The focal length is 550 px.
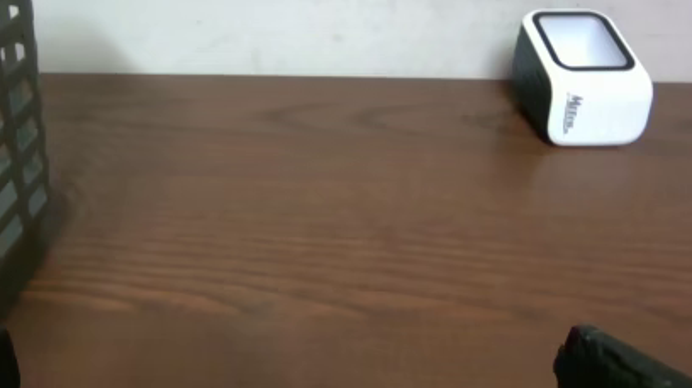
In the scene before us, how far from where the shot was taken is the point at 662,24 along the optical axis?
2.028ft

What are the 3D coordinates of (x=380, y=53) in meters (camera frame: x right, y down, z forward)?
(0.037, -0.156, 0.611)

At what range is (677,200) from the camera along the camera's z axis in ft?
1.457

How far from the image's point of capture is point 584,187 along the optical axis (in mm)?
449

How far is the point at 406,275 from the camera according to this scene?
0.350 m

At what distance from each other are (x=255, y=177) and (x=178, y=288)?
127 millimetres

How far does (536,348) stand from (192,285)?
196mm

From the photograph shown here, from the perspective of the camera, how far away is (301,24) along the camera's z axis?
584 mm

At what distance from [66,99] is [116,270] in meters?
0.266

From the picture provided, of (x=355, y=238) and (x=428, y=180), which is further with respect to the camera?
(x=428, y=180)

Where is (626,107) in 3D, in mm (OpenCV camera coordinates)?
(239, -75, 499)

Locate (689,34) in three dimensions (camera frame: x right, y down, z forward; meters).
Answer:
(0.368, -0.173, 0.627)

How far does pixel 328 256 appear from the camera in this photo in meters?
0.358

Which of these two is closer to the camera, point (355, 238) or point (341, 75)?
point (355, 238)

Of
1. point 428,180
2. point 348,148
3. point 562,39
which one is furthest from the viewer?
point 562,39

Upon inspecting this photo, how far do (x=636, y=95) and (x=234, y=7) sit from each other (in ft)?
1.276

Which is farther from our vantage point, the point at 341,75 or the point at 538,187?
the point at 341,75

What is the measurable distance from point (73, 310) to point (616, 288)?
0.322 meters

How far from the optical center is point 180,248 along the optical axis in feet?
1.152

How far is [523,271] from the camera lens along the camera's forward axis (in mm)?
360

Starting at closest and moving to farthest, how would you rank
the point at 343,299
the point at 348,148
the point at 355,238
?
1. the point at 343,299
2. the point at 355,238
3. the point at 348,148

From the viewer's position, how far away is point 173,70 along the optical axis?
0.602 m

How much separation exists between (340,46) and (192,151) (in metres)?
0.234
